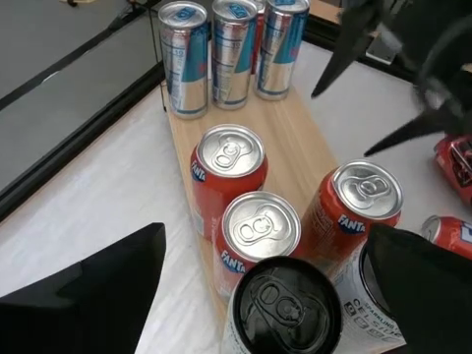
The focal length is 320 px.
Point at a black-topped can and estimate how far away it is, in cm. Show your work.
Position in the image: (286, 301)
Endpoints: (229, 305), (339, 305)
Apparent size = 339 - 229 = 110 px
Actual size: about 5.5 cm
Depth = focal length * actual size / apparent size = 320 * 5.5 / 110 = 16.0 cm
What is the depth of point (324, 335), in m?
0.149
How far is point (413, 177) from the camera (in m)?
0.463
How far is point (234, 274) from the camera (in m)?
0.216
